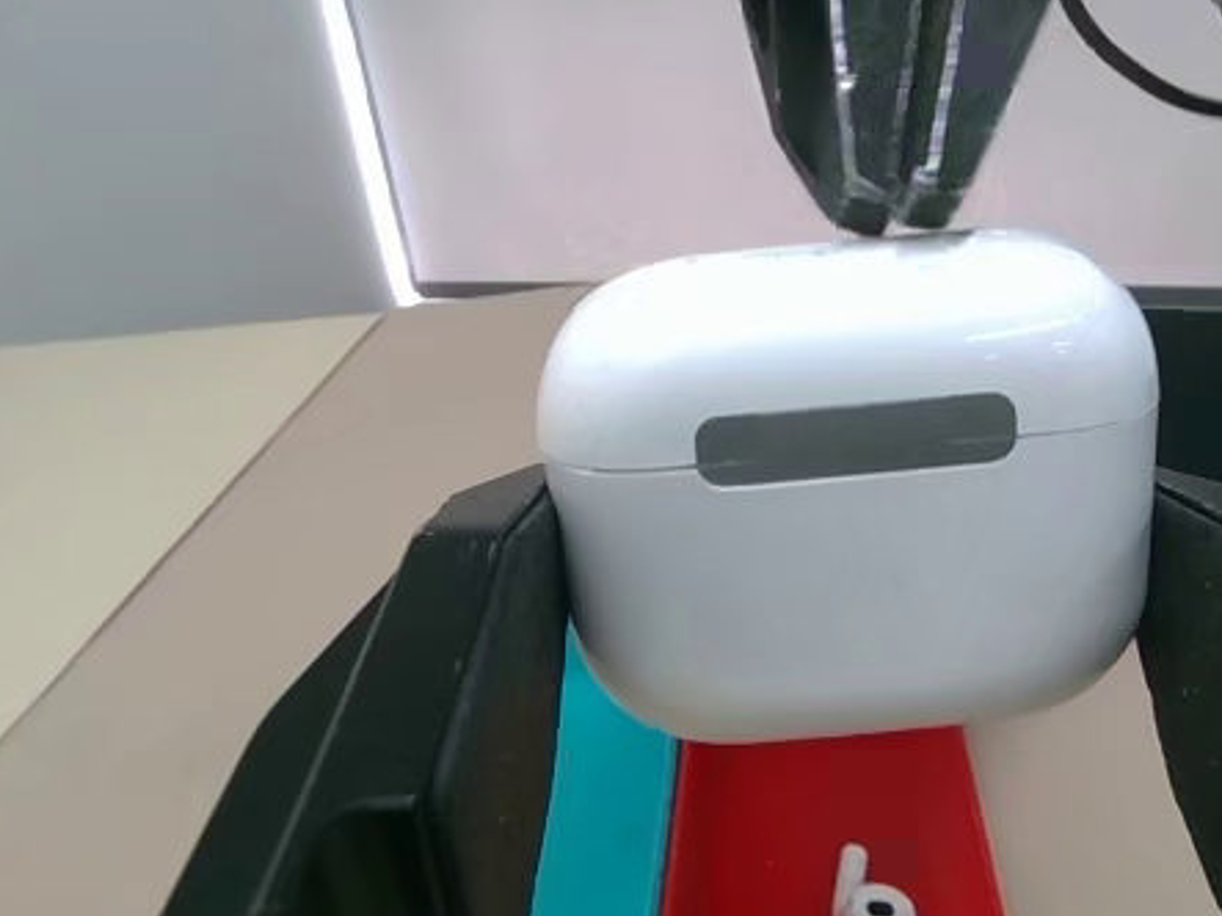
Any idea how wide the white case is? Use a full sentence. A grasp on the white case requires a jaw opening of about 4.7 centimeters.
